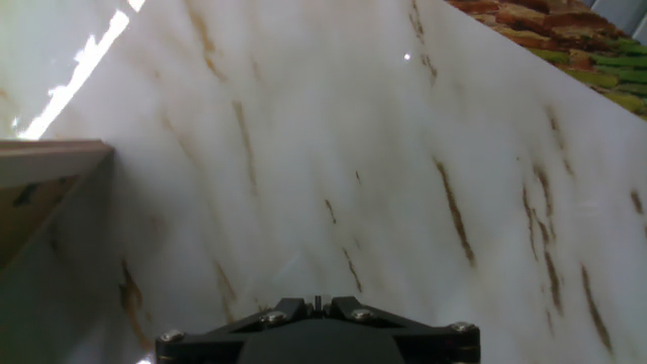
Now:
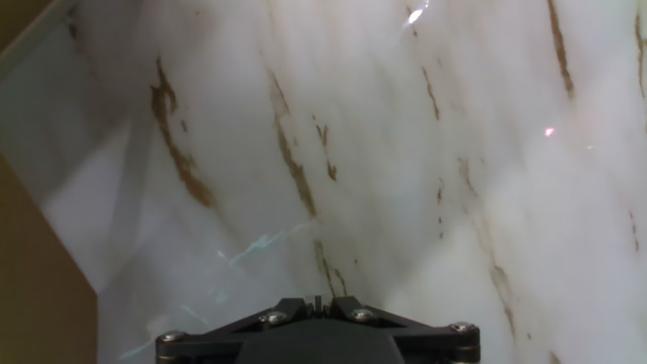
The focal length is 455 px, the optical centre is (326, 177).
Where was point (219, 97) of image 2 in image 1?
[177, 291]
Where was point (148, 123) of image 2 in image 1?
[120, 319]
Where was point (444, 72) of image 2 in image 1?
[362, 252]
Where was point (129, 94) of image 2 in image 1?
[103, 296]
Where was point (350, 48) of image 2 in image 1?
[282, 239]
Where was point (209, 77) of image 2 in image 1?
[167, 275]
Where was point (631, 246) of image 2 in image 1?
out of view
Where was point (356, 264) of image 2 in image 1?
out of view
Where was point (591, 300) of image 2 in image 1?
out of view
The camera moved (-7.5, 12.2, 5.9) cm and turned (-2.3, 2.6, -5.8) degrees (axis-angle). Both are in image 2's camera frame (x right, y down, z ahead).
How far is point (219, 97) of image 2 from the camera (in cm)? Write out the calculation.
Same point in image 1: (177, 291)
Lens distortion: small
Corrected for the turn = (177, 291) rotated by (2.3, -2.6, 5.8) degrees = (145, 257)
Shift in y = 257 − 97 = 160 px
Pixels from centre = 257 − 177 = 80 px
Depth = (focal length × move down − pixels from centre × move ahead) / shift = (455 × 12.2 − 80 × 5.9) / 160 = (5551 − 472) / 160 = 5079 / 160 = 31.7 cm
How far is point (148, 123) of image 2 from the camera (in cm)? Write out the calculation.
Same point in image 1: (120, 319)
Lens distortion: small
Corrected for the turn = (120, 319) rotated by (2.3, -2.6, 5.8) degrees = (84, 279)
Shift in y = 279 − 123 = 156 px
Pixels from centre = 279 − 177 = 102 px
Depth = (focal length × move down − pixels from centre × move ahead) / shift = (455 × 12.2 − 102 × 5.9) / 156 = (5551 − 601.8) / 156 = 4949.2 / 156 = 31.7 cm
